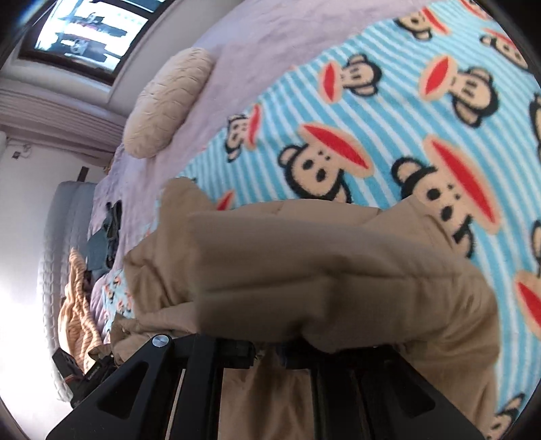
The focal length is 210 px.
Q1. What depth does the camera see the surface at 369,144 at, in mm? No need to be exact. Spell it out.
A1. One hundred forty-three millimetres

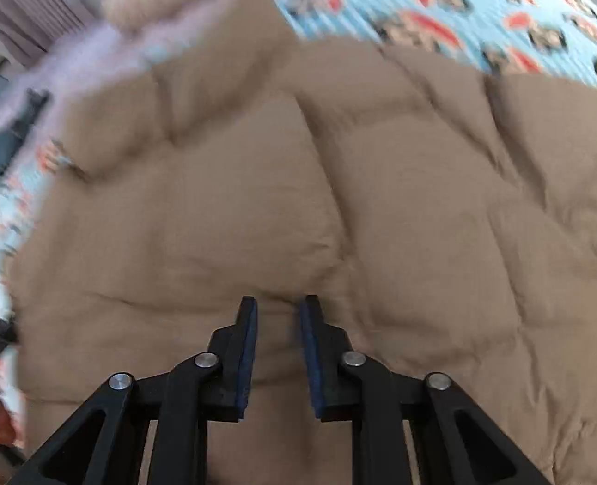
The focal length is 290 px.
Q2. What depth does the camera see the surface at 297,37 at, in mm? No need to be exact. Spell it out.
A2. One hundred sixty-five millimetres

